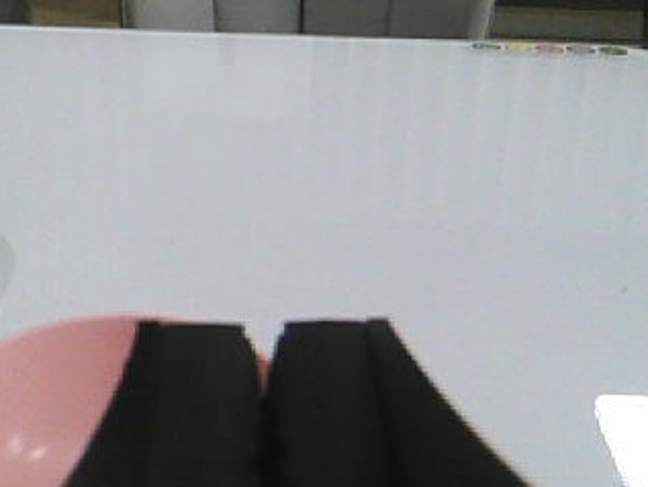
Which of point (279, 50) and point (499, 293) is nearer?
point (499, 293)

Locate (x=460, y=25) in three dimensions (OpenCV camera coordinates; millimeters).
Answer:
(166, -263, 1215)

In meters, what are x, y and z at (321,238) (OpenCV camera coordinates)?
(-0.001, -0.003, 0.573)

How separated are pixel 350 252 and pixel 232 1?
2.605 feet

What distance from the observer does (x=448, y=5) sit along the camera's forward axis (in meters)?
1.222

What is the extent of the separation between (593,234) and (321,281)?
0.561 ft

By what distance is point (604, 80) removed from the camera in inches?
33.43

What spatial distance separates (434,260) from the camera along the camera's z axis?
22.08 inches

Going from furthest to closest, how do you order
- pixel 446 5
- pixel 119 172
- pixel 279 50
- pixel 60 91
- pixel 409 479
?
pixel 446 5, pixel 279 50, pixel 60 91, pixel 119 172, pixel 409 479

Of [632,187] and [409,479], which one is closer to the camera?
[409,479]

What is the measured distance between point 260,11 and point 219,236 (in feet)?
2.572

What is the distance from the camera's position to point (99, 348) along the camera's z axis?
0.385 m

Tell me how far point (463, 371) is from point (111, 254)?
19.8 cm

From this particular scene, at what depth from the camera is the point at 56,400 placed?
0.378m

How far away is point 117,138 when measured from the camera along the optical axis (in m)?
0.678

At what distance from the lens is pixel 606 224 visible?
0.613 m

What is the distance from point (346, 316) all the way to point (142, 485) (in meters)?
0.422

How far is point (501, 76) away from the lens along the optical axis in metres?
0.844

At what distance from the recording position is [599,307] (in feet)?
1.739

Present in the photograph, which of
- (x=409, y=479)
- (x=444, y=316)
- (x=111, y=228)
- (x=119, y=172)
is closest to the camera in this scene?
(x=409, y=479)

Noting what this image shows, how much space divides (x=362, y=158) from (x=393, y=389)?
22.88 inches

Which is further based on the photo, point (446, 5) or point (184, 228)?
point (446, 5)

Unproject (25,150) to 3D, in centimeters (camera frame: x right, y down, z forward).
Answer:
(-19.7, -6.1, 65.2)
